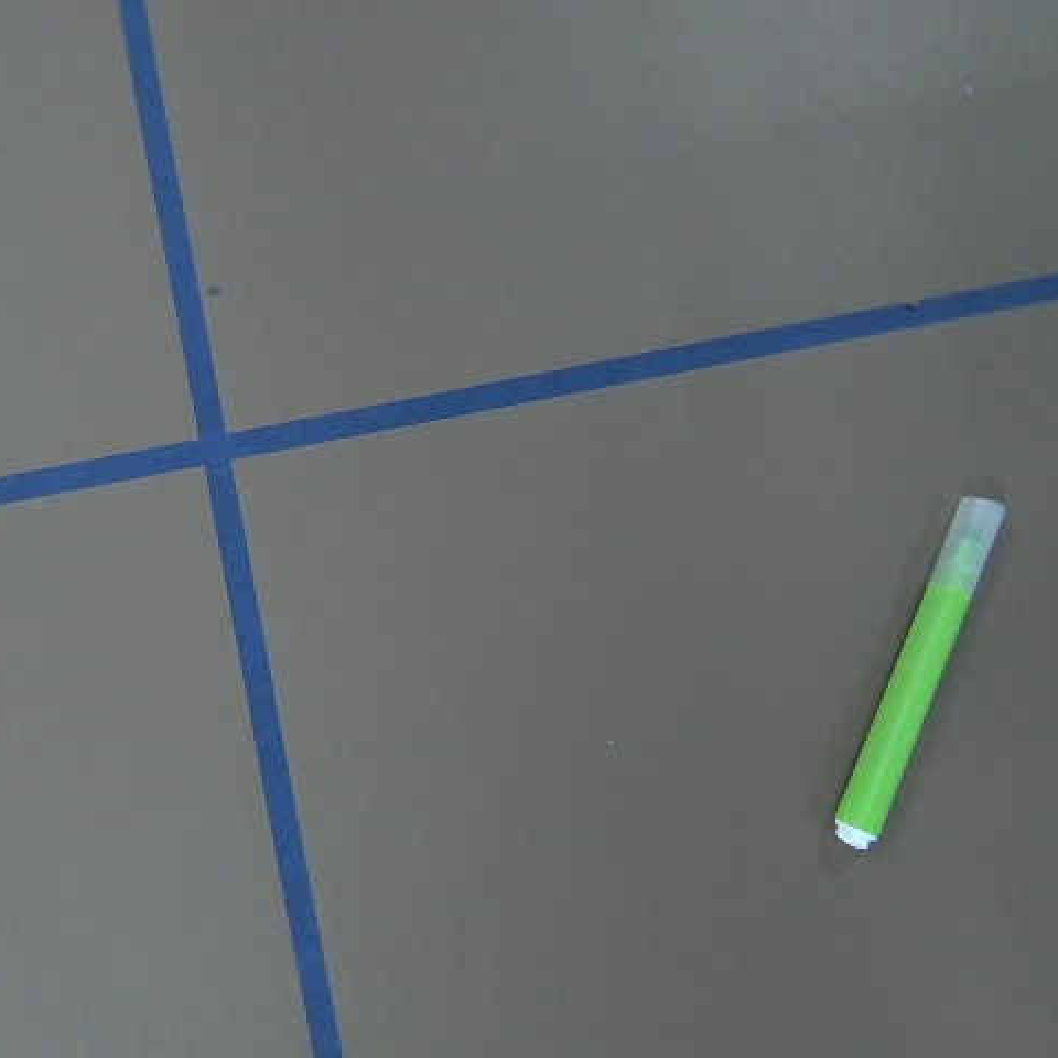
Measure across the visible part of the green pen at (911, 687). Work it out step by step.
Physical size ≈ 13.4 cm
Endpoints: (849, 845), (986, 501)
Apparent size = √((986 − 849)² + (845 − 501)²) = 370 px
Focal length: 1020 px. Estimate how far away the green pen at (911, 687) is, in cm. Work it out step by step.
Depth = focal length × physical size ÷ apparent size = 1020 × 13.4 ÷ 370 = 36.9 cm
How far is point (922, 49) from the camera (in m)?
0.399
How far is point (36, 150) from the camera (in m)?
0.388
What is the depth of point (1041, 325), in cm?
39.2
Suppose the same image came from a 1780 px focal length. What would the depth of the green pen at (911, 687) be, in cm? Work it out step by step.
Depth = focal length × physical size ÷ apparent size = 1780 × 13.4 ÷ 370 = 64.5 cm
